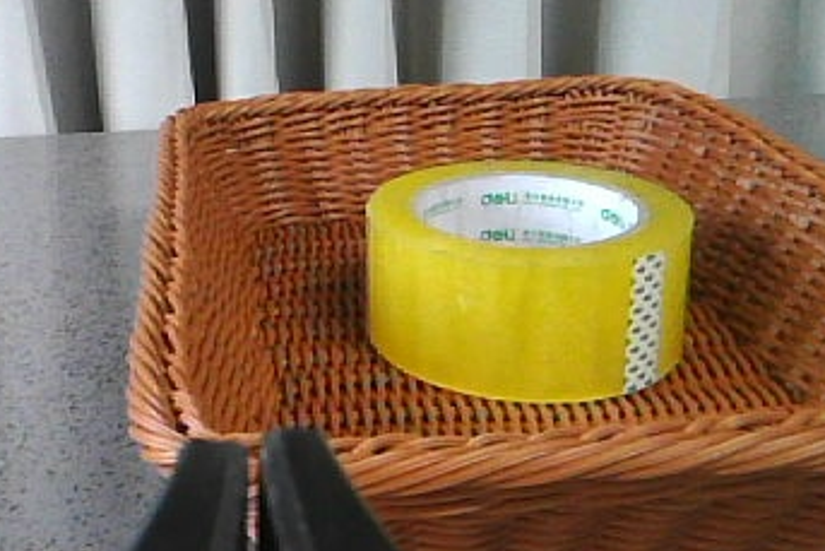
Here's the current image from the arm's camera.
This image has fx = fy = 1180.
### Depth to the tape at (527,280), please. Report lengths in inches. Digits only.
15

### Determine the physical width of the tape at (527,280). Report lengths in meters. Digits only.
0.11

